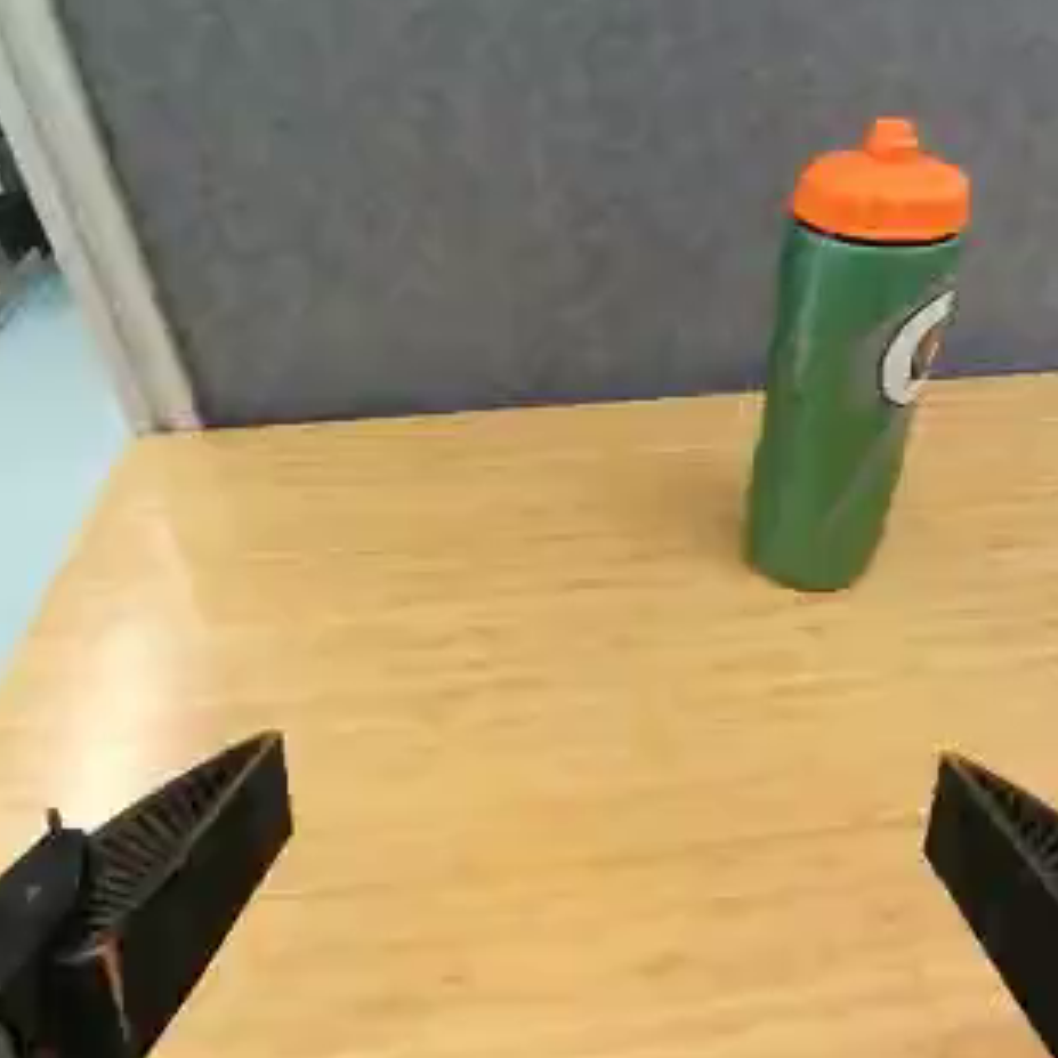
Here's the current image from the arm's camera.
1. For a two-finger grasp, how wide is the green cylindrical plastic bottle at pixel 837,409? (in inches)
About 2.8 inches
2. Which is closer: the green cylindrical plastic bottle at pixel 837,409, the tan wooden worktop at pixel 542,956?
The tan wooden worktop
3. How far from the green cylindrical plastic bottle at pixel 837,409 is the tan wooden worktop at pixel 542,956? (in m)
About 0.260 metres
